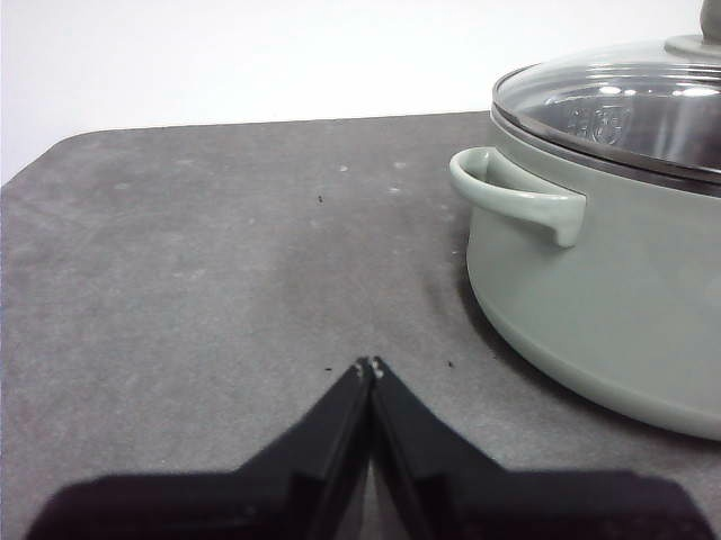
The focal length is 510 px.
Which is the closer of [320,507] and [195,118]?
[320,507]

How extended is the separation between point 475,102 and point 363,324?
0.55 meters

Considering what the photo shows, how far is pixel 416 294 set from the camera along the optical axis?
36.9 cm

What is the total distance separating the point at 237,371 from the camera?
30.3 centimetres

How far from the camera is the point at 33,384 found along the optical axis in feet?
0.98

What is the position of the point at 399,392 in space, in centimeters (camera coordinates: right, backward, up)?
(0.6, -10.9, -2.6)

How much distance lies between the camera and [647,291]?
0.697ft

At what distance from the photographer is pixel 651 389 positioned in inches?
9.05

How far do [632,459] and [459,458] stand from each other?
20.8cm

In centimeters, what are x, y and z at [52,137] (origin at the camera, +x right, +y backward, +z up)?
(-44.3, -71.9, 18.6)

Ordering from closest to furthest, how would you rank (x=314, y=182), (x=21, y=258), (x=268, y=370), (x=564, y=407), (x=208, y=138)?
(x=564, y=407) < (x=268, y=370) < (x=21, y=258) < (x=314, y=182) < (x=208, y=138)

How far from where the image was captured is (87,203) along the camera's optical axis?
1.691 ft

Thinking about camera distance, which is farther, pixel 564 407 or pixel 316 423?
pixel 564 407

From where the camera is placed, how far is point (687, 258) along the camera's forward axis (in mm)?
198

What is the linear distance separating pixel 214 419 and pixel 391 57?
0.60 meters

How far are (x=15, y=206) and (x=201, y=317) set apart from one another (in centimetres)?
30.6

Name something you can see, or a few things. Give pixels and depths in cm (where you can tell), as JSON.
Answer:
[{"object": "sage-green steamer", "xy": [608, 304], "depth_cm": 22.6}, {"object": "glass lid", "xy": [620, 107]}]

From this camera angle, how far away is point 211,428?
0.882ft
